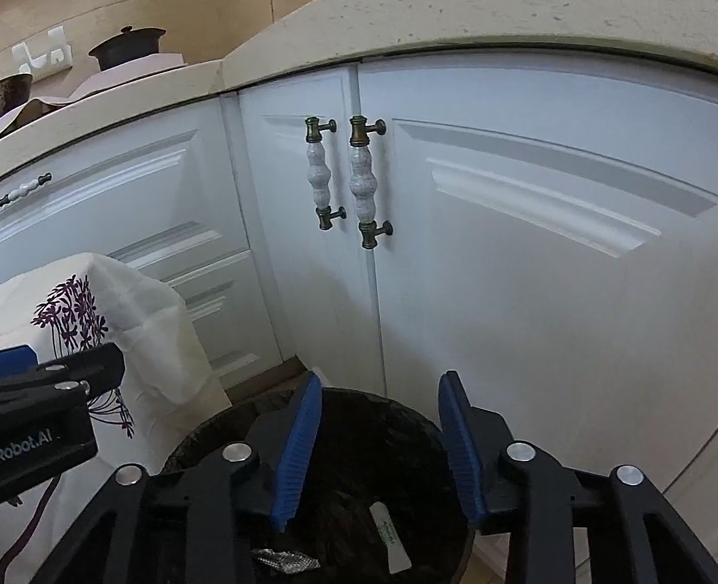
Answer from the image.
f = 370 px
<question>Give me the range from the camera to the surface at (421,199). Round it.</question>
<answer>28 centimetres</answer>
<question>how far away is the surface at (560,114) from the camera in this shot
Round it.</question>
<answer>15 centimetres</answer>
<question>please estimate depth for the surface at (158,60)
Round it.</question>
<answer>59 centimetres</answer>
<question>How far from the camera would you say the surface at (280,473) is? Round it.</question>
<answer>7 centimetres</answer>
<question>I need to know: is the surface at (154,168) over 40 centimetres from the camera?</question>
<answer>yes</answer>
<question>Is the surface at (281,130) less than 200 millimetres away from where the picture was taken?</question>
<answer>no</answer>
